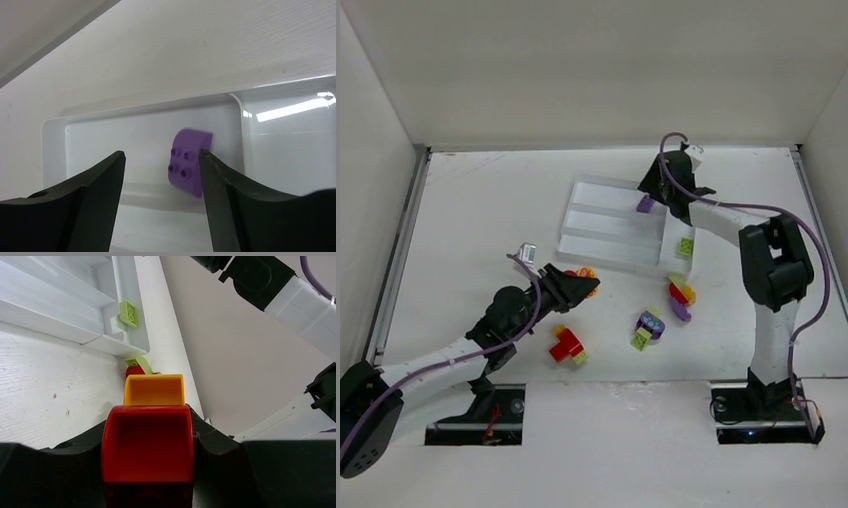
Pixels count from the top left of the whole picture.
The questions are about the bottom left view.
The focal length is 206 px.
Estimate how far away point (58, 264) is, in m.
0.30
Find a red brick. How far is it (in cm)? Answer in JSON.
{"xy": [148, 445], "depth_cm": 8.5}
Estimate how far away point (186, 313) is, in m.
0.79
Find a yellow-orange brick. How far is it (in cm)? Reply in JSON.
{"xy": [153, 390], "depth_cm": 12.0}
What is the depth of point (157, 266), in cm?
71.2
